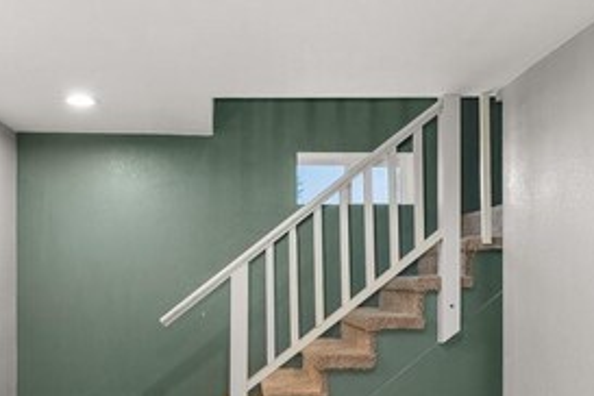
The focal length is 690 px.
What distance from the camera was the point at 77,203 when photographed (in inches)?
173

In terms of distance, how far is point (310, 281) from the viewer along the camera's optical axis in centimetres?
437

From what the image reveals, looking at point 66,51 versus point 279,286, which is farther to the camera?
point 279,286

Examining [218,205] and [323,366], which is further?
[218,205]

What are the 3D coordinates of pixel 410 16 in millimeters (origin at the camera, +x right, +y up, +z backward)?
(399, 642, -2644)

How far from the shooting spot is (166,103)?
12.3 feet

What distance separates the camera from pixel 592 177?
8.79 feet

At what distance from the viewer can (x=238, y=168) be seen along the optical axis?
450 centimetres

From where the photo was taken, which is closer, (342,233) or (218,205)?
(342,233)

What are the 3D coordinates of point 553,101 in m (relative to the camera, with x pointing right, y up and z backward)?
(1.07, 0.39, -3.07)

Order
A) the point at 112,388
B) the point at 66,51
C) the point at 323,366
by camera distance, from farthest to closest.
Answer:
the point at 112,388
the point at 323,366
the point at 66,51

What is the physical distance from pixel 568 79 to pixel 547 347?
111cm

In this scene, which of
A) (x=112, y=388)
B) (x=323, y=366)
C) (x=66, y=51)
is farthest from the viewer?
(x=112, y=388)

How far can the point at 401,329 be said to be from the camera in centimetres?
357

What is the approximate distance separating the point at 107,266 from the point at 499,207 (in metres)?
2.41

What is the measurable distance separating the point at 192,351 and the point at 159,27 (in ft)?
7.68

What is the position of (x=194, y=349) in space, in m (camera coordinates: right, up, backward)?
(-0.67, -0.98, -4.33)

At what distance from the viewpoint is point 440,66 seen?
324cm

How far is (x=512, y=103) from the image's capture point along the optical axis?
3.54 metres

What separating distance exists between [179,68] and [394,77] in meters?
1.01

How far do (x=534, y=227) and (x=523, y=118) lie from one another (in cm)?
54

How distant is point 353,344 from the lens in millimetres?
3817

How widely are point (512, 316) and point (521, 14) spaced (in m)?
1.47
